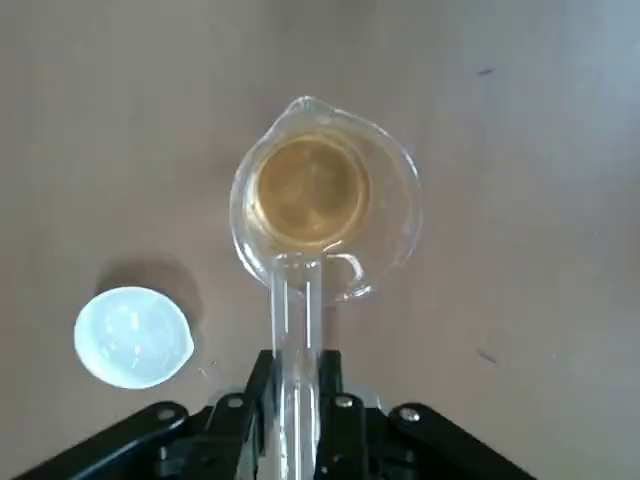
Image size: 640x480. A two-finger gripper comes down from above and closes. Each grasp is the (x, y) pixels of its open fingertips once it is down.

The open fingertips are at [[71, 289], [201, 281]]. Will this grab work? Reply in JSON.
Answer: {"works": false, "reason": "slips"}

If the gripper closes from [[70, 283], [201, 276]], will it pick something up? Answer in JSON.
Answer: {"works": false, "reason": "slips"}

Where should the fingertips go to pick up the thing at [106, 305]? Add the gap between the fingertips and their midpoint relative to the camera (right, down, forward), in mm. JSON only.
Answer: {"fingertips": [[76, 291], [202, 358]], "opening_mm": 90, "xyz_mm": [-116, 53, 250]}

